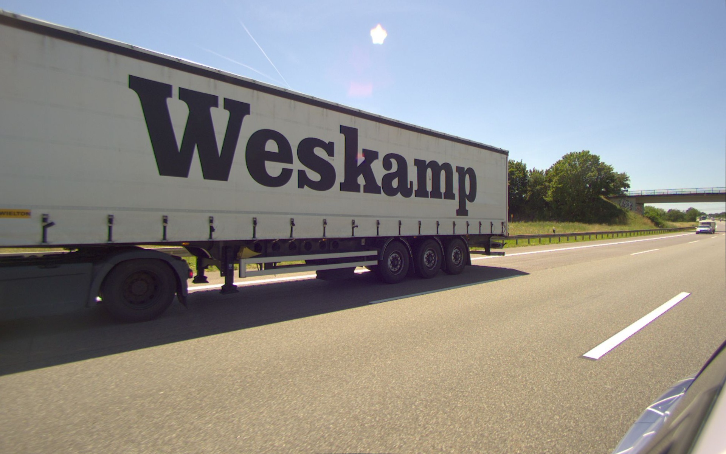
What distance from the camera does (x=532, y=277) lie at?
10.5 m

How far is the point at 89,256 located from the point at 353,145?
5.36 m

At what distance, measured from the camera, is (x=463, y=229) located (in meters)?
11.4

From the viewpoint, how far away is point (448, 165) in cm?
1089

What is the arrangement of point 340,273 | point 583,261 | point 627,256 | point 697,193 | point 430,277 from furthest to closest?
point 697,193
point 627,256
point 583,261
point 430,277
point 340,273

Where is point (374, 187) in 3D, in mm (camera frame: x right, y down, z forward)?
(389, -806, 8962)

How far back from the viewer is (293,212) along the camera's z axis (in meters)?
7.42

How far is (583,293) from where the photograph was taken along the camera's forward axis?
8030mm

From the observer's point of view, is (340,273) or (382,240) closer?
(340,273)

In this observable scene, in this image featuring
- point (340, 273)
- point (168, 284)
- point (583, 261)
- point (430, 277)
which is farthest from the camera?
point (583, 261)

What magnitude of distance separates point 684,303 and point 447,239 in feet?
19.3

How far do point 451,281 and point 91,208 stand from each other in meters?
7.69

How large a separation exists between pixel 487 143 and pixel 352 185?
591cm

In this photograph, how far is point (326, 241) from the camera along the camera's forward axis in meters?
8.66

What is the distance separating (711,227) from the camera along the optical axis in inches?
2268

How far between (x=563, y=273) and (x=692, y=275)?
3.44 metres

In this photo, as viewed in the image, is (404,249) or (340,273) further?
(404,249)

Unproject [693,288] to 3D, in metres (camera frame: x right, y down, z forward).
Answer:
(7.71, 1.45, 8.63)

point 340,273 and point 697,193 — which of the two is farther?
point 697,193

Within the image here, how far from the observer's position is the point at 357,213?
8.49 m

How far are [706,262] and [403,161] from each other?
13219 millimetres

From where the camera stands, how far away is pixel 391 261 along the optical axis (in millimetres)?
9410

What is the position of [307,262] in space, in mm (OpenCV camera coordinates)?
(-1146, 870, 8456)
